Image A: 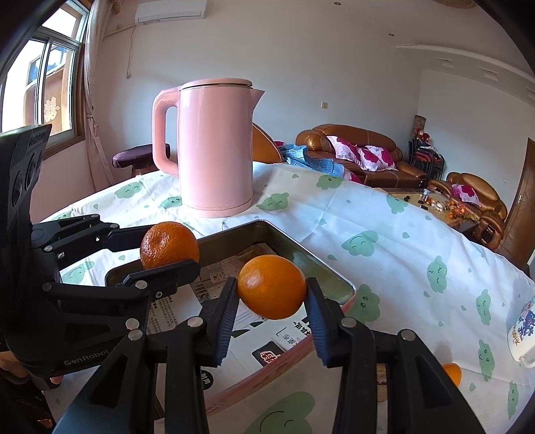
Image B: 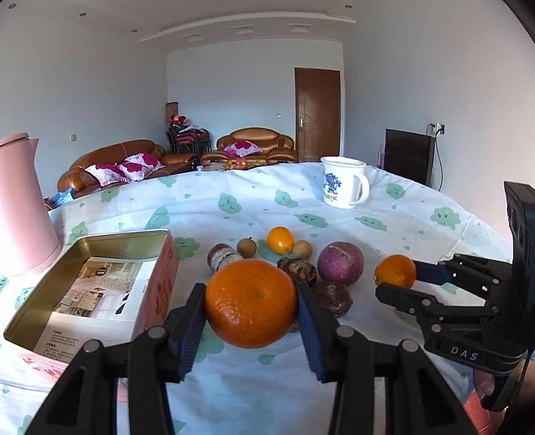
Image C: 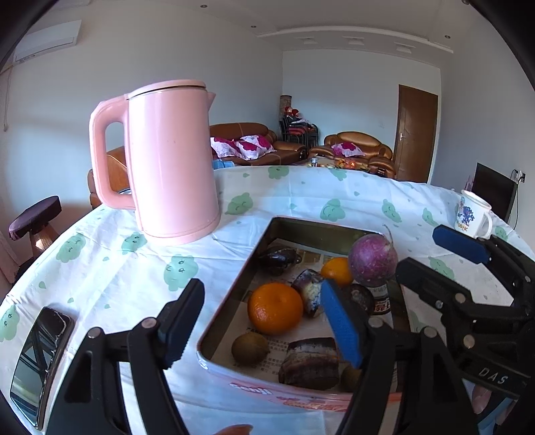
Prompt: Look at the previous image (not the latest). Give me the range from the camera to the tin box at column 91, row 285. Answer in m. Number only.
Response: 0.212

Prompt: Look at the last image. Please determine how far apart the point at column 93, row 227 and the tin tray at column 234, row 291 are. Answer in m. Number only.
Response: 0.296

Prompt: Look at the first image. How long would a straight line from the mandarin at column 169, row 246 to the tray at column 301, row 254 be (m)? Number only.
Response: 0.136

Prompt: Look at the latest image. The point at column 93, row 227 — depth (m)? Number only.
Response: 0.267

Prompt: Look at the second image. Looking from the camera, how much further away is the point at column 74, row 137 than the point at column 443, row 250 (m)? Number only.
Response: 1.601

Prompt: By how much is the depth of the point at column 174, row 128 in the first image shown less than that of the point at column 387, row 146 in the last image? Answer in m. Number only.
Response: 1.202

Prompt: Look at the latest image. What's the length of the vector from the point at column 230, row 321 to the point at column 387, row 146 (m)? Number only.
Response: 4.053

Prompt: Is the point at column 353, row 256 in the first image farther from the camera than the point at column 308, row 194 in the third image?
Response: no

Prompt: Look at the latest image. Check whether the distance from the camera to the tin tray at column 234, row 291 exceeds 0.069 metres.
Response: yes

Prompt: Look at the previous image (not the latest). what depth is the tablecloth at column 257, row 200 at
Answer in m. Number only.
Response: 0.477

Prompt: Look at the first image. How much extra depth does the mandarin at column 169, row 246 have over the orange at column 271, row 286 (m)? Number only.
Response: 0.028

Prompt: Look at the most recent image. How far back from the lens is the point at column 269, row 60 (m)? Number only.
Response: 3.191

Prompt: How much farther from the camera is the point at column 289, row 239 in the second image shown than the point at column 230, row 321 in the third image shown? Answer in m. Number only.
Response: 0.123

